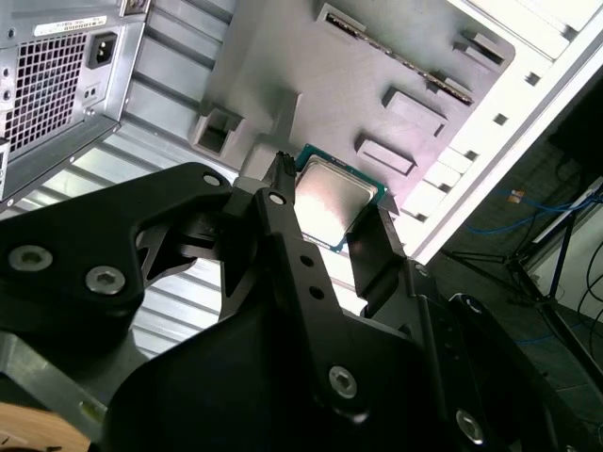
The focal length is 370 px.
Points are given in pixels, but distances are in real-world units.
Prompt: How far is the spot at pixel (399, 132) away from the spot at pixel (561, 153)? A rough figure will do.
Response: 1191 mm

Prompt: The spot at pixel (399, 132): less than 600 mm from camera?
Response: yes

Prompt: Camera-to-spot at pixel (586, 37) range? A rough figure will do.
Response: 302 mm

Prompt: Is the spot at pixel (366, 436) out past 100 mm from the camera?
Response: no

